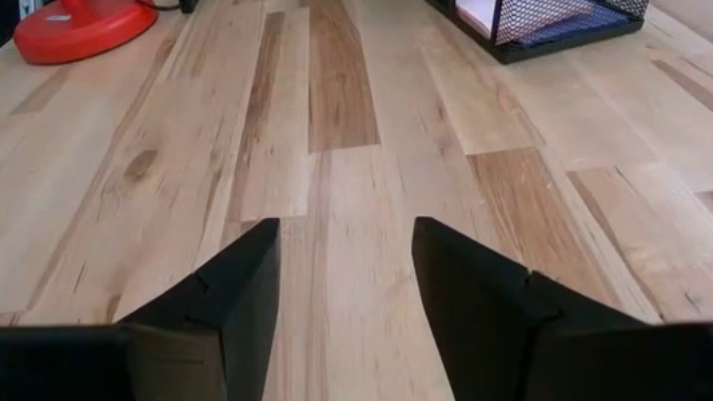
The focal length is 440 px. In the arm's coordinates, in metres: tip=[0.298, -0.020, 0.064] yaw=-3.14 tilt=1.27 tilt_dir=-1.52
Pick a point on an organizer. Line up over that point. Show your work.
Organizer: pixel (596, 8)
Going straight down, the gripper lands at: (374, 379)
Error right in the image: about 0.181 m
Error up in the image: about 0.230 m
Image right, in the arm's axes = (cos(yaw), sin(yaw)) = (cos(-3.14), sin(-3.14)) = (-1.000, -0.002)
Image up, in the arm's axes = (-sin(yaw), cos(yaw)) = (0.002, -1.000)
Move = error right * image right + error up * image up = 0.181 * (-1.000, -0.002) + 0.230 * (0.002, -1.000) = (-0.181, -0.230) m
New position = tip + move = (0.298, -0.020) + (-0.181, -0.230) = (0.117, -0.250) m
Distance to move = sqrt((-0.181)^2 + (-0.230)^2) = 0.293 m
Lined up to begin with (within 0.02 m)? 0.293 >= 0.02, so no
